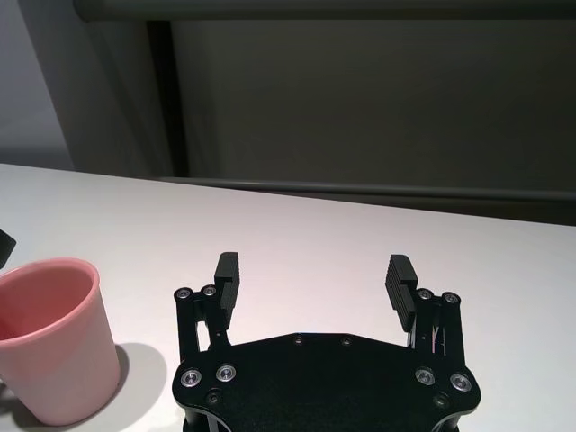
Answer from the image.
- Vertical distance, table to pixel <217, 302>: 0.118 meters
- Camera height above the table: 0.219 meters
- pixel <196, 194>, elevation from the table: 0.000 meters
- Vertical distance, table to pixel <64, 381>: 0.041 meters
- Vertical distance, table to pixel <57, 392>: 0.035 meters
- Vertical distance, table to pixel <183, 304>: 0.119 meters
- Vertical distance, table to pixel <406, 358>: 0.125 meters
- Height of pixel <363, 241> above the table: 0.000 meters
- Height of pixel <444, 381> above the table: 0.125 meters
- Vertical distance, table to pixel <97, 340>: 0.051 meters
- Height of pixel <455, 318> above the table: 0.118 meters
